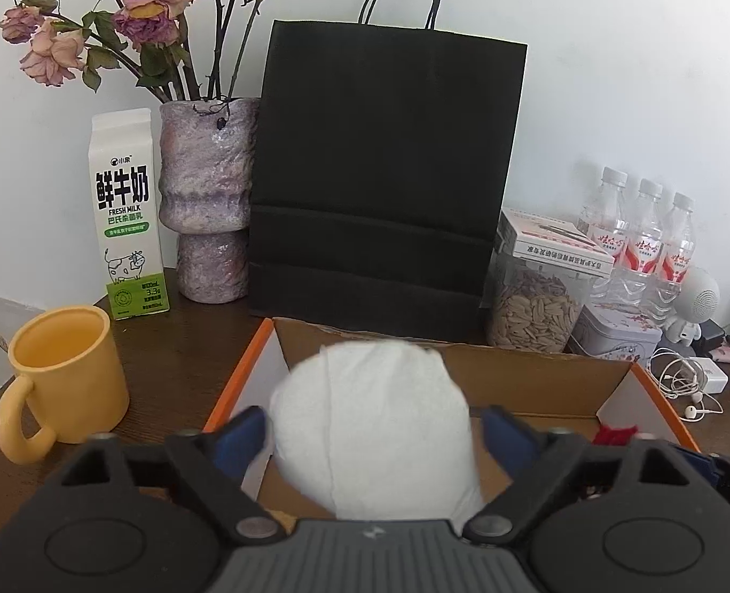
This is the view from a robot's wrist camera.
### Now find how far point (492,159) is from the yellow mug near (68,373).
(A) 87.1 cm
(B) 39.8 cm
B

### hey which is further back, point (450,156) or the yellow mug near (68,373)
(A) the yellow mug near (68,373)
(B) point (450,156)
B

### What distance separates point (465,49) from the camera?
(A) 31.5 cm
(B) 115.8 cm
(C) 48.7 cm
(D) 75.1 cm
A

